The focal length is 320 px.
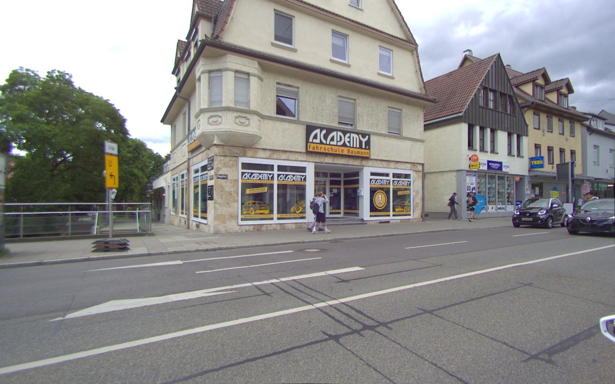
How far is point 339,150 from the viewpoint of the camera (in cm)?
1574

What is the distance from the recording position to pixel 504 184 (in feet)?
79.4

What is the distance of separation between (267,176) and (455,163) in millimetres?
13988

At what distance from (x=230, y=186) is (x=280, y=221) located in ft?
8.92

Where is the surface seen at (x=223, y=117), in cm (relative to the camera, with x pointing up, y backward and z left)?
(294, -1254, 343)

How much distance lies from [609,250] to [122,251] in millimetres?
12894

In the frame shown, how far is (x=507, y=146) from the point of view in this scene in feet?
81.4

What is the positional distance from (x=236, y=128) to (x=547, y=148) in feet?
94.1

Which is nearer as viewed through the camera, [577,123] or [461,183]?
[461,183]

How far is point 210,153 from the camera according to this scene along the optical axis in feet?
42.4

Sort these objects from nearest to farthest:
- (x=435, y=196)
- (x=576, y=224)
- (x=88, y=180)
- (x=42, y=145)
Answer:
1. (x=576, y=224)
2. (x=435, y=196)
3. (x=42, y=145)
4. (x=88, y=180)

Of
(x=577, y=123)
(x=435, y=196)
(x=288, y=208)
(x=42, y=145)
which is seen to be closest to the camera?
(x=288, y=208)

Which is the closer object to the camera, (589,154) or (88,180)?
(88,180)

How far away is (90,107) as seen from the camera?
99.5ft

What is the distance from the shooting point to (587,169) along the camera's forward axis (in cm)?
3233

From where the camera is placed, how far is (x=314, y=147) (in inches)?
591

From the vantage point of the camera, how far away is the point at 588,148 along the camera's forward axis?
1277 inches

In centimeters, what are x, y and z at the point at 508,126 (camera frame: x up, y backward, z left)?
(511, -2454, -1546)

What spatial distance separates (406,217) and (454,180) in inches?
225

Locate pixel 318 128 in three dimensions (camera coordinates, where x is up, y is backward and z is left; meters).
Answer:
(3.04, -15.12, -0.40)

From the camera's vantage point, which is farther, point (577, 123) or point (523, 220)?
point (577, 123)

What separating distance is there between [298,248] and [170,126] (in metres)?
18.0

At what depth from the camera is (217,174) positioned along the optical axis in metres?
12.7
